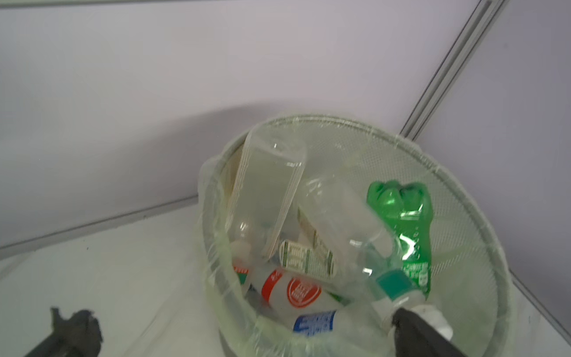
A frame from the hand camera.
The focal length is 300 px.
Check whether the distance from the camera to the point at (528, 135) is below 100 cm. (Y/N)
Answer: Y
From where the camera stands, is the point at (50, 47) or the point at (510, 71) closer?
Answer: the point at (50, 47)
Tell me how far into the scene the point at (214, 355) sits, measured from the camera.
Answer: 43.7 cm
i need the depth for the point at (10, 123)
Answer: 32.8 cm
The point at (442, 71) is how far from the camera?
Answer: 69.3 cm
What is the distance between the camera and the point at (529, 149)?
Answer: 61.6 cm
